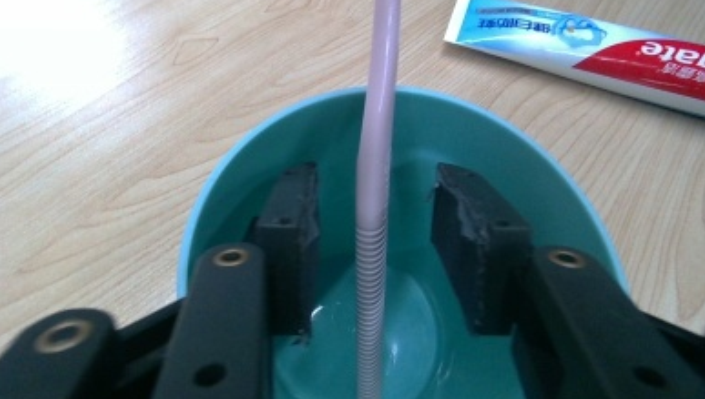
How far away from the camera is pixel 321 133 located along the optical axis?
10.6 cm

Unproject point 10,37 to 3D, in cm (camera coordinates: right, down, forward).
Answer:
(-19.1, -9.0, 21.9)

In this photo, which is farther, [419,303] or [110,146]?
[110,146]

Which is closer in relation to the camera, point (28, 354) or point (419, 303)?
point (28, 354)

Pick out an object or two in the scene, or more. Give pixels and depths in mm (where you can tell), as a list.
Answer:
- toothbrush (376, 194)
- cup (403, 257): 167 mm

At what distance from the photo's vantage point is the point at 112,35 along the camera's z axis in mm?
227

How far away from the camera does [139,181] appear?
0.188 m

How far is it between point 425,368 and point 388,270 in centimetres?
4.3

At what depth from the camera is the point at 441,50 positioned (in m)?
0.250

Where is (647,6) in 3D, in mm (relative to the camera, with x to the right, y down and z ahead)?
(219, -143, 292)

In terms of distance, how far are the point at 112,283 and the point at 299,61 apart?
0.153 meters

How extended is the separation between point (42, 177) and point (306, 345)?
147 millimetres

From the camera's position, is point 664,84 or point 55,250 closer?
point 55,250

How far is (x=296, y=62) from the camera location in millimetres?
232

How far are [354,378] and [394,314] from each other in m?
0.030

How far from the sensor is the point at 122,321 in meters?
0.159

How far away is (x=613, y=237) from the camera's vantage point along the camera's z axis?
0.659 ft

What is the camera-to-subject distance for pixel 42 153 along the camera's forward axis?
0.189 meters
